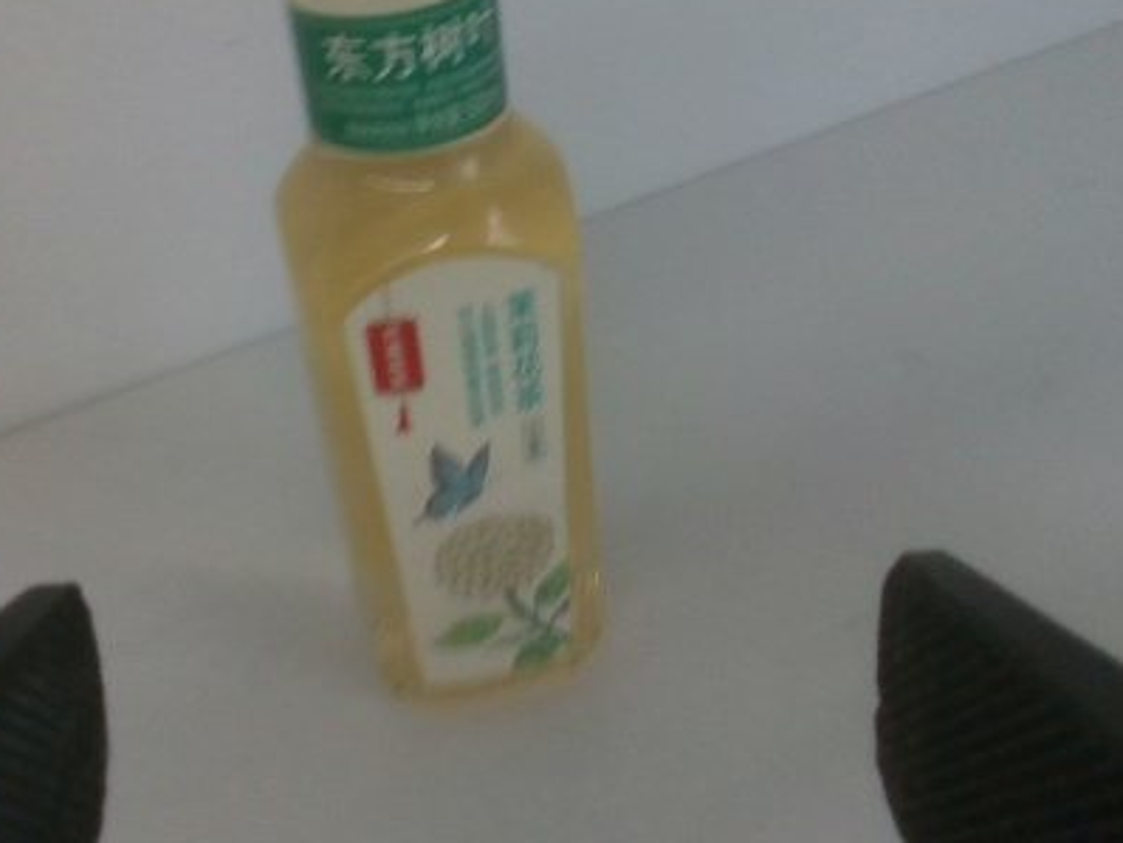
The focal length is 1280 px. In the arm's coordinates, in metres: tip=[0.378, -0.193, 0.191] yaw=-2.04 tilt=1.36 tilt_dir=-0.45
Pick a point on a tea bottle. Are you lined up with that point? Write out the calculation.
Tea bottle: pixel (444, 393)
Spot straight below the gripper: below the picture
Offset right in the picture ≈ -0.011 m
Offset up in the picture ≈ 0.133 m
Picture right, in the arm's axes = (cos(yaw), sin(yaw)) = (cos(-2.04), sin(-2.04)) = (-0.452, -0.892)
Picture up, in the arm's axes = (-sin(yaw), cos(yaw)) = (0.892, -0.452)
Move = offset right × picture right + offset up × picture up = -0.011 × (-0.452, -0.892) + 0.133 × (0.892, -0.452) = (0.124, -0.050) m
Target = tip + move = (0.378, -0.193) + (0.124, -0.050) = (0.502, -0.243) m
Distance to move = √(0.124² + (-0.050)²) = 0.134 m
Lined up (within 0.02 m)? 0.134 ≥ 0.02, so no
